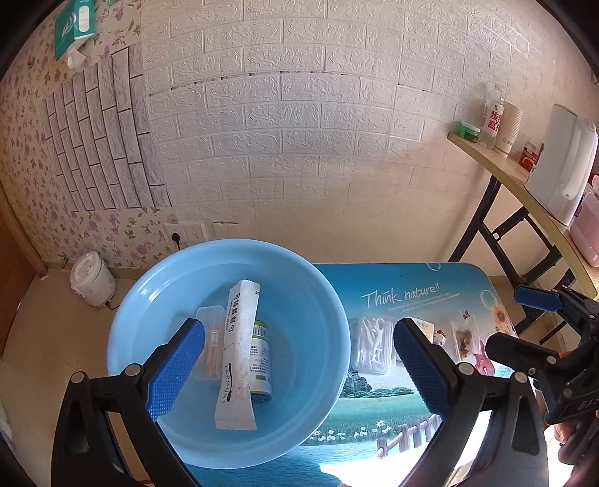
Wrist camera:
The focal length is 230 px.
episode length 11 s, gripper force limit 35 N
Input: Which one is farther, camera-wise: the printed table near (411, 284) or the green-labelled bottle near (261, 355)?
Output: When the printed table near (411, 284) and the green-labelled bottle near (261, 355) are compared by camera distance, the farther is the printed table.
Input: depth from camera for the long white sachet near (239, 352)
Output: In this image, the depth of the long white sachet near (239, 352) is roughly 20.2cm.
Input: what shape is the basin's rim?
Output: round
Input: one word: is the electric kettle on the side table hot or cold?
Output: unknown
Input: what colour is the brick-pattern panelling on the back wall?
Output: white
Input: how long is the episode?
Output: 11 s
